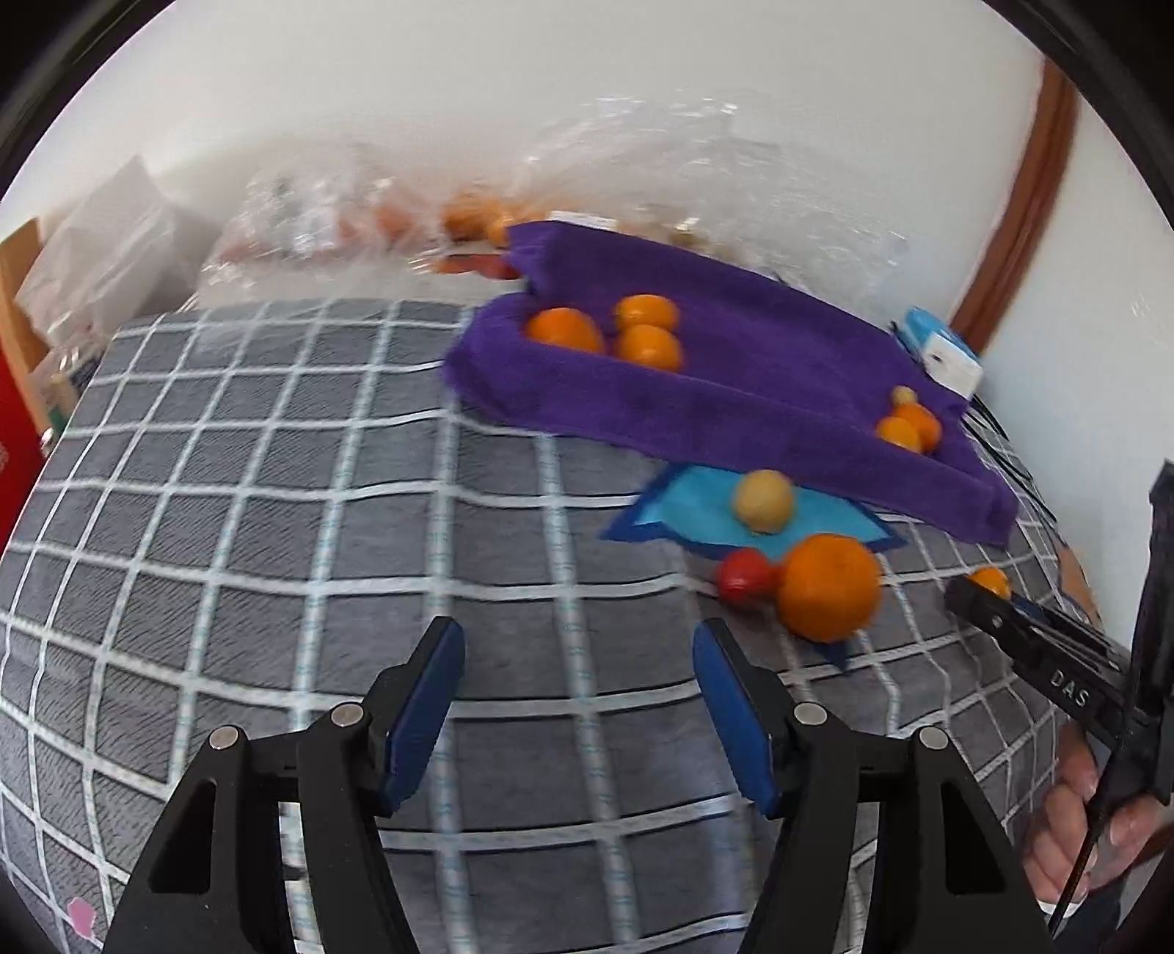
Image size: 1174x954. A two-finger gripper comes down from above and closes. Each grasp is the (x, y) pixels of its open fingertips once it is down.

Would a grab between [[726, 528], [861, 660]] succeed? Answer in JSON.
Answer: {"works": true}

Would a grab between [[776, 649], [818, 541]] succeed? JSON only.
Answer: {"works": true}

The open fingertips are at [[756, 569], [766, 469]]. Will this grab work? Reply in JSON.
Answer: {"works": false, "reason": "blocked"}

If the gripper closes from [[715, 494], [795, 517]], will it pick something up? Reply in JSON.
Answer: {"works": true}

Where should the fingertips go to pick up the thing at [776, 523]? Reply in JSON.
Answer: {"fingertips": [[699, 490], [809, 527]]}

